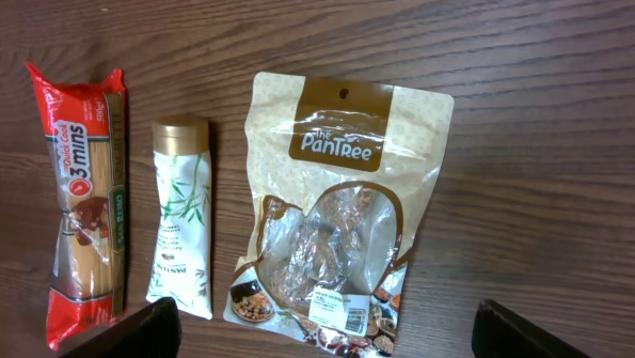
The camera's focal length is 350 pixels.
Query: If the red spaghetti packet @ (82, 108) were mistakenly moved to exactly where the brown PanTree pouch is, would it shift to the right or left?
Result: right
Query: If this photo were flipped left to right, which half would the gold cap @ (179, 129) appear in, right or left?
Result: right
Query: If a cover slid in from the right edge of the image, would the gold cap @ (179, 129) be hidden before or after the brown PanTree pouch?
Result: after
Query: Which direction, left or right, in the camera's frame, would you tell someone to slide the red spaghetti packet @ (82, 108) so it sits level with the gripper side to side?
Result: right
